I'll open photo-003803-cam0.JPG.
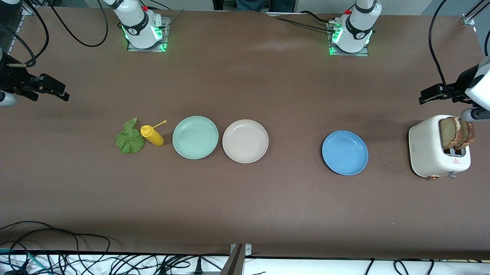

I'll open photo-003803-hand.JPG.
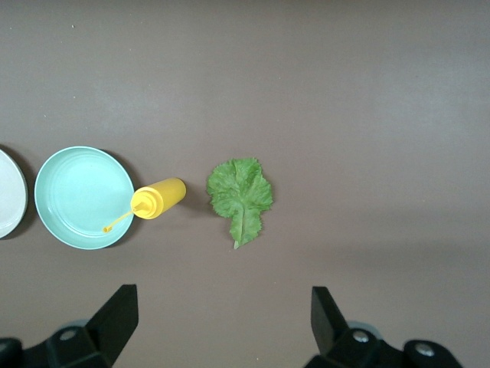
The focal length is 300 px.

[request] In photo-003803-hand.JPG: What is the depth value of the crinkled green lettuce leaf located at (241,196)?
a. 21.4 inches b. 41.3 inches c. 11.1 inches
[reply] a. 21.4 inches
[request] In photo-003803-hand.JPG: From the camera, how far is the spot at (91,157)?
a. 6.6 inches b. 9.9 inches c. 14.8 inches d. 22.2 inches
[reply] d. 22.2 inches
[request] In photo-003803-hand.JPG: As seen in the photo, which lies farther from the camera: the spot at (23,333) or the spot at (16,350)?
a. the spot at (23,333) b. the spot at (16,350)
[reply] a. the spot at (23,333)
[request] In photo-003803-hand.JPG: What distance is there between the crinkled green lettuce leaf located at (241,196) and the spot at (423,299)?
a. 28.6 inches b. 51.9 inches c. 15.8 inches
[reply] c. 15.8 inches
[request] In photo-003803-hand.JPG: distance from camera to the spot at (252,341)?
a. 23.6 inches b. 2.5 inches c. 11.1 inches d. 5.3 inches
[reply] a. 23.6 inches
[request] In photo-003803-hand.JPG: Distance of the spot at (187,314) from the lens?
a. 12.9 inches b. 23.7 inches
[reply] b. 23.7 inches
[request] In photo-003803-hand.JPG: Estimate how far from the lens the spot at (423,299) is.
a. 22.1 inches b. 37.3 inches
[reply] a. 22.1 inches
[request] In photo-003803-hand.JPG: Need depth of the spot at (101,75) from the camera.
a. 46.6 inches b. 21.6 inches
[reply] b. 21.6 inches
